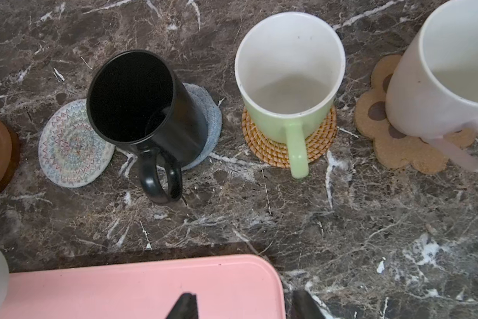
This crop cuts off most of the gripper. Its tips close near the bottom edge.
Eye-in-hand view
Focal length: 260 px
Aiming the end effector at the green cup at pixel (290, 59) requires, in the camera image, a move up.
Straight-line range from the fingertips to the paw-shaped coaster at pixel (401, 150): 24.7 cm.
The end effector points straight at the white-pink cup at pixel (476, 63) after shifting 19.4 cm right and 5.6 cm up.
In the left-right direction, the green cup at pixel (290, 59) is displaced from the claw by 4.1 cm right.
Along the gripper's pointing direction, the rattan coaster at pixel (272, 153) lies ahead of the fingertips by 20.0 cm.
Moving straight along its axis, the tool tip reaches the level of the white-pink cup at pixel (476, 63) after 16.9 cm.
